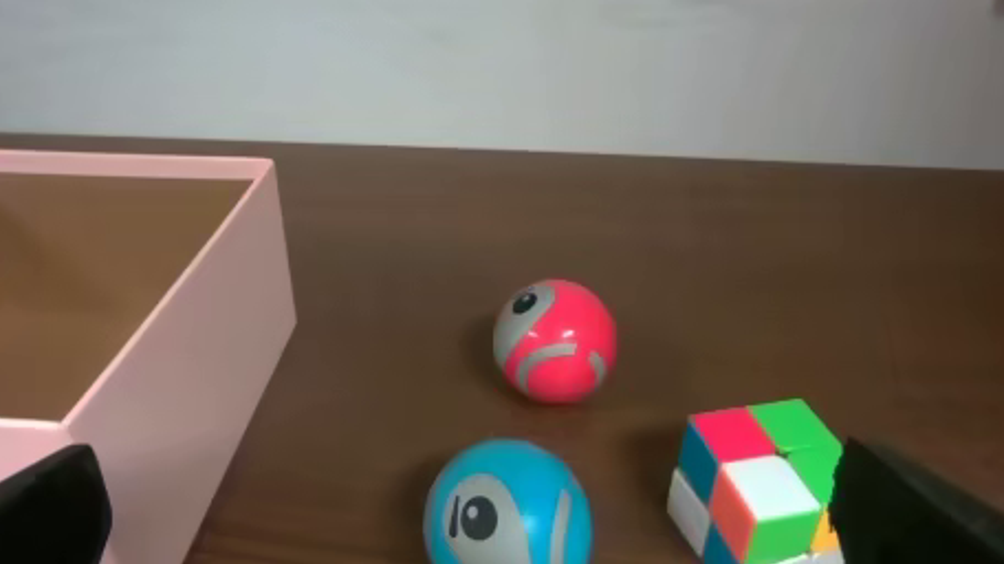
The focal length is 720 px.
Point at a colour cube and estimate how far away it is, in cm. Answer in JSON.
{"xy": [758, 457], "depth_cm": 25.9}
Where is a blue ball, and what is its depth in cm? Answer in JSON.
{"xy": [509, 507], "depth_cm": 23.4}
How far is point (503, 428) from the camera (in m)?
0.341
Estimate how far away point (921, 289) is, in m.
0.441
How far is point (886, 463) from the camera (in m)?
0.080
